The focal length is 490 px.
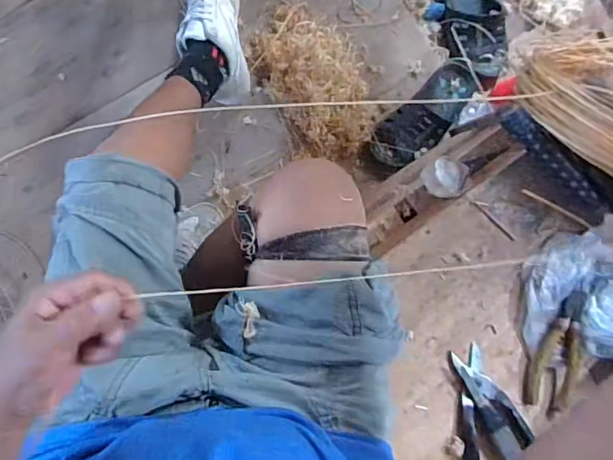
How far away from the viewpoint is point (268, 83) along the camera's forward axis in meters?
0.87

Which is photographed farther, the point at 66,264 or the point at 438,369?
the point at 438,369

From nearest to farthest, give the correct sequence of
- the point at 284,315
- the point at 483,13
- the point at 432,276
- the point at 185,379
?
the point at 185,379 → the point at 284,315 → the point at 432,276 → the point at 483,13

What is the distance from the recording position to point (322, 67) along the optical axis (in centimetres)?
83.2

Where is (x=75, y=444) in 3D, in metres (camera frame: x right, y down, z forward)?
(-0.205, 0.188, 0.421)

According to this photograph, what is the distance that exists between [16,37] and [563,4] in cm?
107.3

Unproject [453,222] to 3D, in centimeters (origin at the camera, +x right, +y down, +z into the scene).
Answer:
(17.9, -1.4, 65.5)

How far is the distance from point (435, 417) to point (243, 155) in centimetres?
50.3

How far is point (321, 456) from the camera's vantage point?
1.331 ft

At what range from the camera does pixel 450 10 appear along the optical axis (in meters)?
0.97

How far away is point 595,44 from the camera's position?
3.145 ft

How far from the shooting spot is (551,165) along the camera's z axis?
26.21 inches

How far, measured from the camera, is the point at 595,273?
0.67 m

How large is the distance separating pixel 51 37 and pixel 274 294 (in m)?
0.66

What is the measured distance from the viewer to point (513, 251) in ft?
2.19

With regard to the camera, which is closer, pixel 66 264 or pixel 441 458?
pixel 66 264

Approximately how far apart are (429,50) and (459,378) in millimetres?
617

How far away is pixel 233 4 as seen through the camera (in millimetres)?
788

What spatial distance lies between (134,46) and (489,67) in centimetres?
67.4

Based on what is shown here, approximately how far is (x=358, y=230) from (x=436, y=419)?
28.2 cm

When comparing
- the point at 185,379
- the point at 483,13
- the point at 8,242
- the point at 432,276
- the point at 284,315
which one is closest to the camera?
the point at 185,379

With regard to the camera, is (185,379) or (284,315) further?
(284,315)

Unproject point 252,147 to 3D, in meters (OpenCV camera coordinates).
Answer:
(-0.102, -0.154, 0.877)
